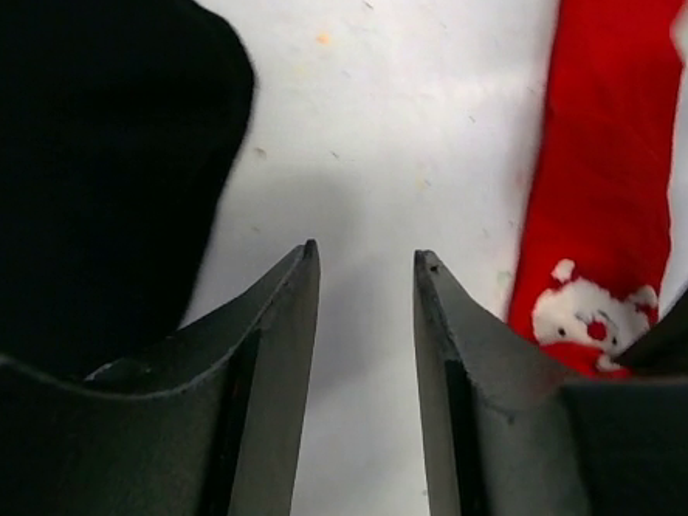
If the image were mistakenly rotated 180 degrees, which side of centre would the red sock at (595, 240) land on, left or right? left
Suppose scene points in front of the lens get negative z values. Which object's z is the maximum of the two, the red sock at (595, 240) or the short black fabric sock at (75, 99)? the short black fabric sock
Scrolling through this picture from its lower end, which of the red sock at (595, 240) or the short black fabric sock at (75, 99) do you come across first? the red sock
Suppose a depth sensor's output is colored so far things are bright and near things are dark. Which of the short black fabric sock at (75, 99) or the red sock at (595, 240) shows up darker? the short black fabric sock
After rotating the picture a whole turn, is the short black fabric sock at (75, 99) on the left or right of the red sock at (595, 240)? left
